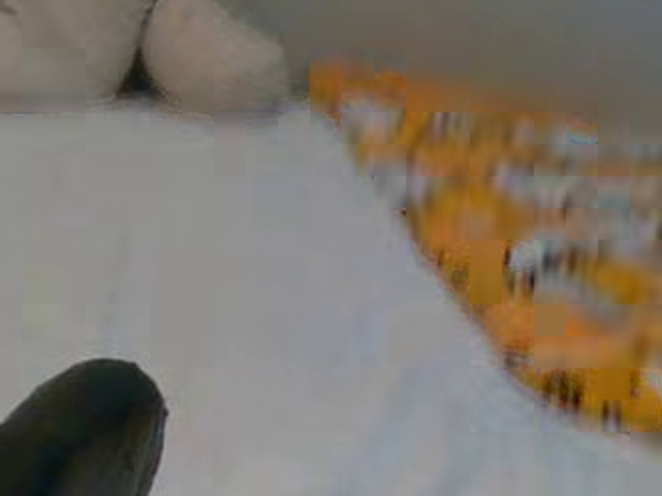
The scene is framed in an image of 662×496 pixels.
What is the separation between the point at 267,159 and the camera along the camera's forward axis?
971 mm

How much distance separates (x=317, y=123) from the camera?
1193mm

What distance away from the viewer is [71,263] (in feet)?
2.072

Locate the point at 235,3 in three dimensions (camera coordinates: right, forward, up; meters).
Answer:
(-0.138, 1.219, 0.349)

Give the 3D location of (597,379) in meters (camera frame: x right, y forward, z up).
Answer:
(0.173, 0.521, -0.086)

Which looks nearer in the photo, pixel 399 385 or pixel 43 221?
pixel 399 385

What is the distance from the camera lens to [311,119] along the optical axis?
120.4 cm

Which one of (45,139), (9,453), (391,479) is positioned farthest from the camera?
(45,139)

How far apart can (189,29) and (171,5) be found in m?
0.044

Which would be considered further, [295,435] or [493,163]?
[493,163]

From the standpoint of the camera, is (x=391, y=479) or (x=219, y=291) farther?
(x=219, y=291)

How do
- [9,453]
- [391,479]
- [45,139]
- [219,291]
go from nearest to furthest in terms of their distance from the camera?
1. [9,453]
2. [391,479]
3. [219,291]
4. [45,139]

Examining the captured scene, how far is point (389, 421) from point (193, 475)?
0.126m

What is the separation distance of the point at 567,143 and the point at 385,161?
0.357m

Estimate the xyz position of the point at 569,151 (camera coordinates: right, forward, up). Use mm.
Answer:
(338, 1170, 135)

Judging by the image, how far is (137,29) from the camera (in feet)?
3.740

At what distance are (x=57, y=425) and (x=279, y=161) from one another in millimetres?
897

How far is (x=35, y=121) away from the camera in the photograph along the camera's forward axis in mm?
998

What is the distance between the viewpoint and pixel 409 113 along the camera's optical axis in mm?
1225

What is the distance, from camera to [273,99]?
1.170 metres

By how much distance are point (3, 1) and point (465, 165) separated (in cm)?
66.5

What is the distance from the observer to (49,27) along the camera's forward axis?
109.5 centimetres

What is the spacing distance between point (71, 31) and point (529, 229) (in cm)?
66.1
